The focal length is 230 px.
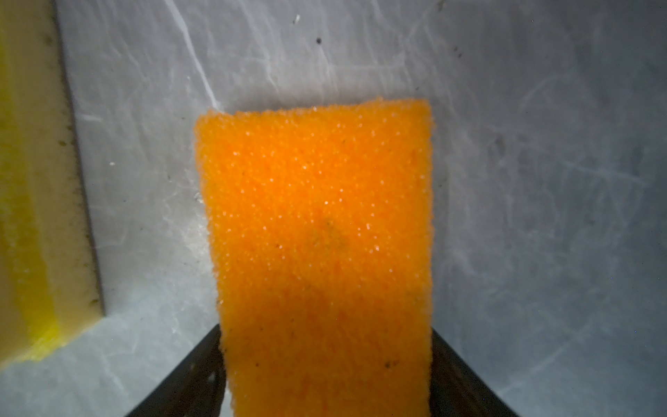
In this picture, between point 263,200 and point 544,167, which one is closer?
point 263,200

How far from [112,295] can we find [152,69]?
8.6cm

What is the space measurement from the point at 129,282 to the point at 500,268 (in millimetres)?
151

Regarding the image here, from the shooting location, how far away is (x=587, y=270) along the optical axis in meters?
0.09

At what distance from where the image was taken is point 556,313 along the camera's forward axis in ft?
0.32

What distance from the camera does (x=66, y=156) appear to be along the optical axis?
0.08 metres

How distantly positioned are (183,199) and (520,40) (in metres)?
0.13

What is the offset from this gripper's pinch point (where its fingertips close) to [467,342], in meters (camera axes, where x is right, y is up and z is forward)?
(0.059, -0.004, 0.004)

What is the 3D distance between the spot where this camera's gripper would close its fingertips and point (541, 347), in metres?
0.09

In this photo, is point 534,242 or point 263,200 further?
point 534,242

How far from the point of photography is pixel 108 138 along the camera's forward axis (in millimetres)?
88

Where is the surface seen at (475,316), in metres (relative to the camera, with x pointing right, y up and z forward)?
(0.062, -0.044, 0.097)

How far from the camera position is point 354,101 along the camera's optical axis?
0.279 ft

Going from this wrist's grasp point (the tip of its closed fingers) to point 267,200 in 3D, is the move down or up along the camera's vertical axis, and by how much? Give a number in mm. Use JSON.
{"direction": "up", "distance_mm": 52}

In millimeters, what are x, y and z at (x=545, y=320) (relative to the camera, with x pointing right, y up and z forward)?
(91, -45, 97)

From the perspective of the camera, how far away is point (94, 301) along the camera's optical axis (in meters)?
0.09

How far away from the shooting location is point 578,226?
91mm

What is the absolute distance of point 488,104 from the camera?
8.5 cm

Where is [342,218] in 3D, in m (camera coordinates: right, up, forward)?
(0.005, -0.004, 0.067)

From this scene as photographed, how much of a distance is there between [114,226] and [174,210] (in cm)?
2.6

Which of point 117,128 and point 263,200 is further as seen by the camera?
point 117,128

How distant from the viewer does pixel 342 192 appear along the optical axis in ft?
0.22

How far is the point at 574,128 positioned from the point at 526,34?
0.119 feet

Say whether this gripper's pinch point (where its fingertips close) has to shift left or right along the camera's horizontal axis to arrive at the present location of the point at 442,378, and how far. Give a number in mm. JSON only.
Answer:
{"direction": "right", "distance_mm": 36}

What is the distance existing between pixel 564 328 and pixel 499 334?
2.7 cm
